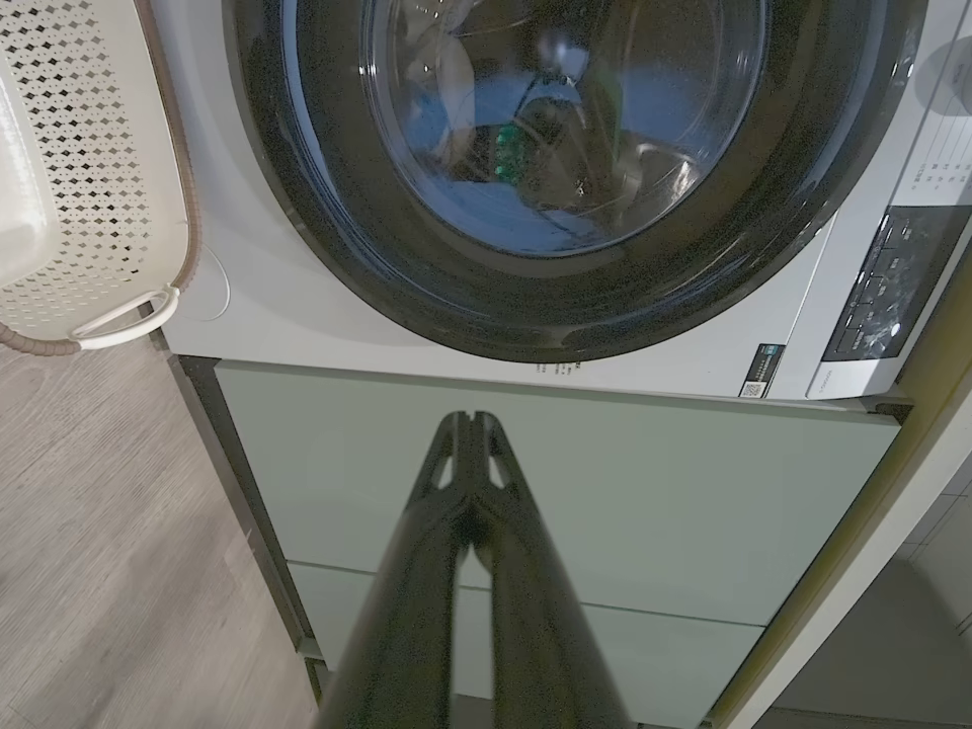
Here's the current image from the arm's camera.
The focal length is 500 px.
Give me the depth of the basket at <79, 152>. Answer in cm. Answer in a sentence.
The basket at <79, 152> has a depth from the camera of 44.9 centimeters.

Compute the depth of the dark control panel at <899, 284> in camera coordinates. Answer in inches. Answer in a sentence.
Measured from the camera, the dark control panel at <899, 284> is 16.4 inches away.

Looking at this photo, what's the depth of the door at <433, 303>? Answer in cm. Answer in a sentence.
In this image, the depth of the door at <433, 303> is roughly 46.3 centimeters.

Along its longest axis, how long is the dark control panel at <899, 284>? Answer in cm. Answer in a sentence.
The longest measurement of the dark control panel at <899, 284> is around 14.4 centimeters.

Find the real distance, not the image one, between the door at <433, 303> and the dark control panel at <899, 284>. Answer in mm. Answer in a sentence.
The 3D distance between the door at <433, 303> and the dark control panel at <899, 284> comes to 408 millimeters.

